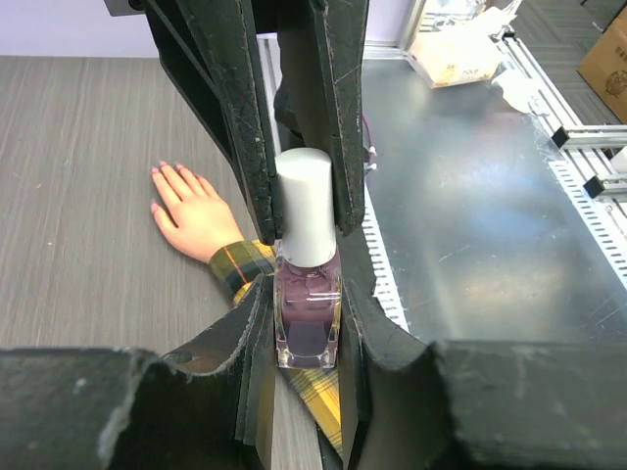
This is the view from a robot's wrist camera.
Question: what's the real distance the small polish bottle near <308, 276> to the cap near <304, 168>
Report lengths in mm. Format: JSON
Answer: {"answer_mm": 32}

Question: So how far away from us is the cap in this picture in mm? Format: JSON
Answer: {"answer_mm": 95}

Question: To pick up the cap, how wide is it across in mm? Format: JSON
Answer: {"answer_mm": 13}

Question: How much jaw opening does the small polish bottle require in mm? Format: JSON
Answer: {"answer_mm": 18}

